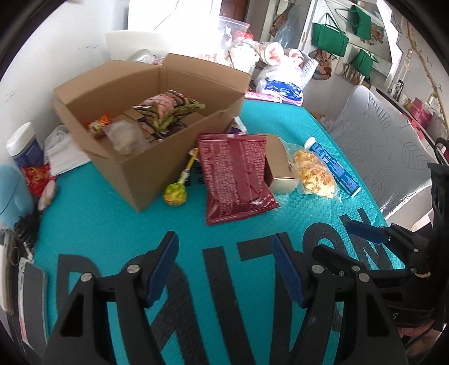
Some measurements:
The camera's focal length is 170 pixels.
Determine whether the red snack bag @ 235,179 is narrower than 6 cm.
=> no
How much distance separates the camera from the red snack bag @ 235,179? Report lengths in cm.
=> approx. 20.8 cm
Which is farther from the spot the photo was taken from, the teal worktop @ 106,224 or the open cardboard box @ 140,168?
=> the teal worktop
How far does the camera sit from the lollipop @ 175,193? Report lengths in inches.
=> approx. 7.6 in
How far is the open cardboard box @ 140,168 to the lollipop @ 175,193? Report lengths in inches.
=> approx. 2.2 in
